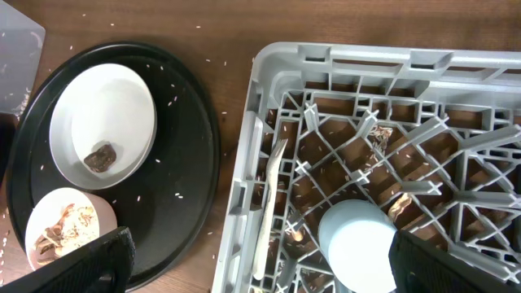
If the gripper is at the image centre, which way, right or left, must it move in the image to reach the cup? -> Right.
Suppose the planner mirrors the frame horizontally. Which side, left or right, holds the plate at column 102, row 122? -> Right.
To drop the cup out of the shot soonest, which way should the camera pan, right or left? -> Left.
